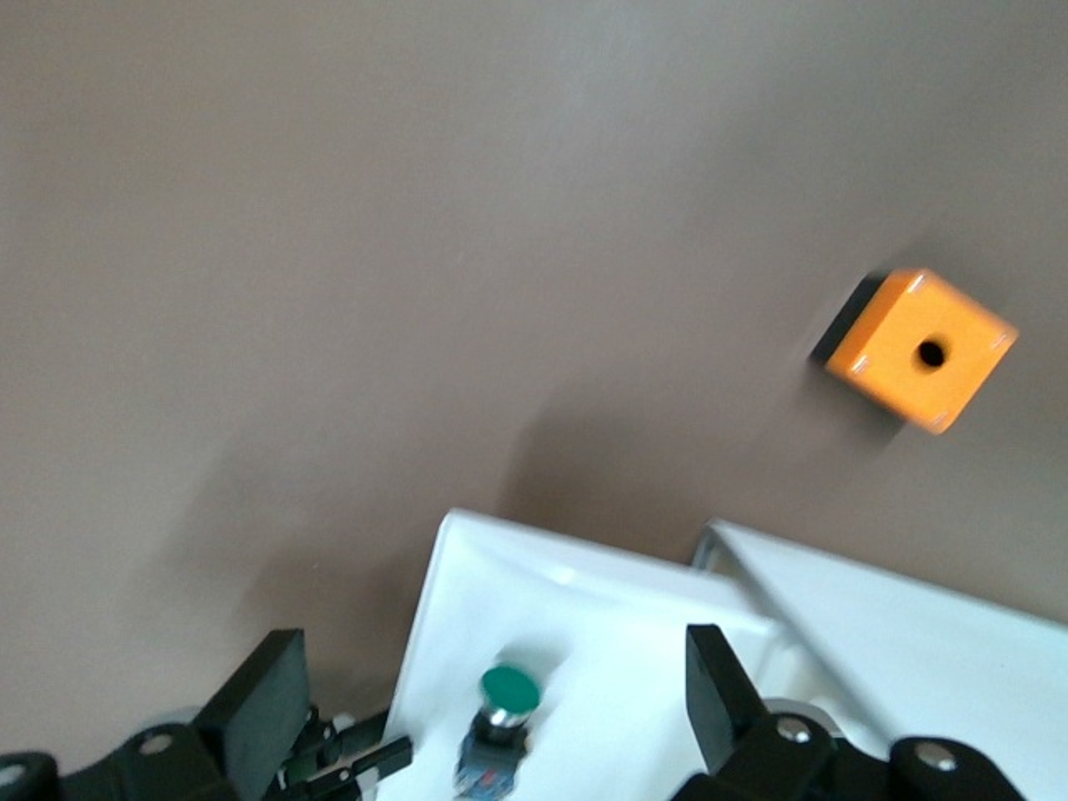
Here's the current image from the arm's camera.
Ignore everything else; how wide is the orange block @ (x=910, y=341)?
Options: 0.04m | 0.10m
0.10m
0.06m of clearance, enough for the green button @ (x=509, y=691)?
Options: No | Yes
Yes
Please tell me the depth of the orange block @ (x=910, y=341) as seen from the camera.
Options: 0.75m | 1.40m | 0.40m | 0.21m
0.40m
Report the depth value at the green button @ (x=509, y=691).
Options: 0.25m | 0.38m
0.38m
